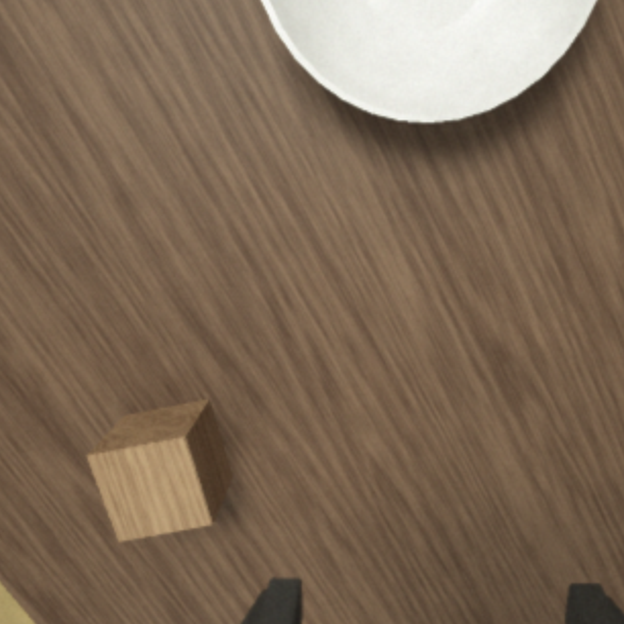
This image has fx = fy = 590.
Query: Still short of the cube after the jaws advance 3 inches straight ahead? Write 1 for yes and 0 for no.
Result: 1
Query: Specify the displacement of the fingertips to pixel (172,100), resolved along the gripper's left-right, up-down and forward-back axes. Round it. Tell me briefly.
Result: Looks like 5 inches left, 4 inches up and 11 inches forward.
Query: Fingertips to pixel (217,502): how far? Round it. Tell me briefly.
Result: Around 11 inches to pixel (217,502).
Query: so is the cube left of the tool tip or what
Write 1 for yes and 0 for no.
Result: 1
